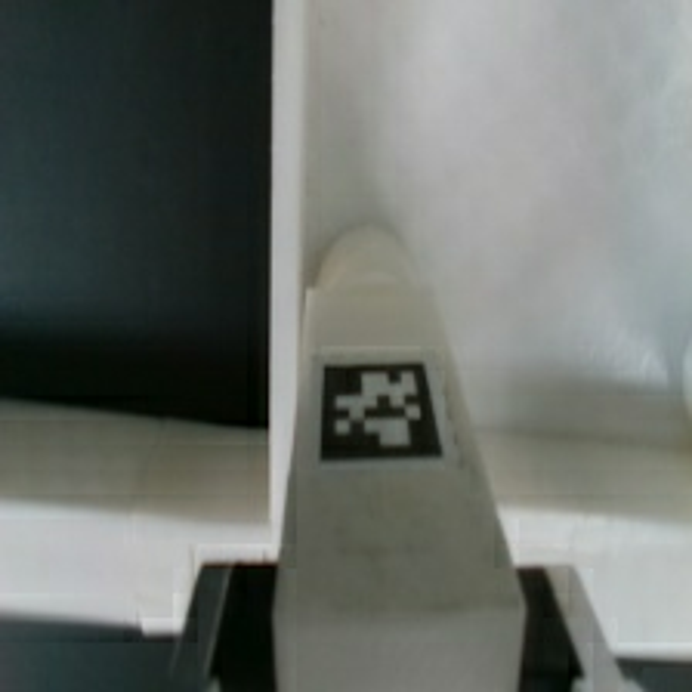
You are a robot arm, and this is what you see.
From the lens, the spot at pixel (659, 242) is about 14.3 cm away.
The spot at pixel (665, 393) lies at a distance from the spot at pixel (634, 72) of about 5.9 cm.
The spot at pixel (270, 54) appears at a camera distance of 13.0 cm.
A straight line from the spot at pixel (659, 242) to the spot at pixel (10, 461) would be 18.6 cm long.
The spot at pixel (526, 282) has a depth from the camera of 14.5 cm.
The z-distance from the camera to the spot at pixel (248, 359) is 14.8 cm.
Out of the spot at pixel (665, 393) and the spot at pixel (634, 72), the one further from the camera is the spot at pixel (665, 393).
